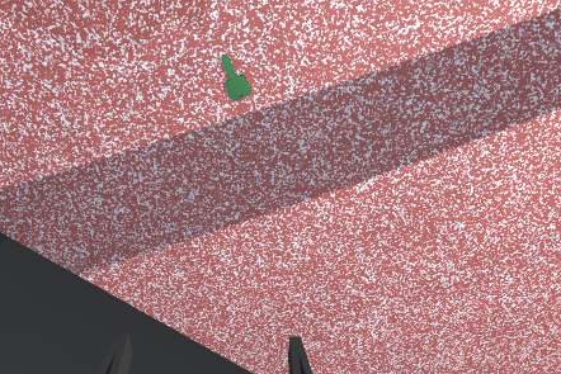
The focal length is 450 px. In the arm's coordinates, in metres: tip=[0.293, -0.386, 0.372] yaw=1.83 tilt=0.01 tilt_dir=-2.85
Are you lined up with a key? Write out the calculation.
Key: at (235, 81)
Going straight down, the gripper lands at: (235, 73)
Gap right in the picture: about -0.001 m
Gap up in the picture: about -0.006 m
Picture right, in the arm's axes = (cos(yaw), sin(yaw)) = (cos(1.83), sin(1.83)) = (-0.256, 0.967)
Picture up, in the arm's axes = (-sin(yaw), cos(yaw)) = (-0.967, -0.256)
Move = gap right * picture right + gap up * picture up = -0.001 * (-0.256, 0.967) + (-0.006) * (-0.967, -0.256) = (0.006, 0.001) m
Goal = tip + move = (0.293, -0.386) + (0.006, 0.001) = (0.299, -0.385) m
Length of the move = sqrt(0.006^2 + 0.001^2) = 0.006 m
Lined up (within 0.02 m)? 0.006 < 0.02, so yes
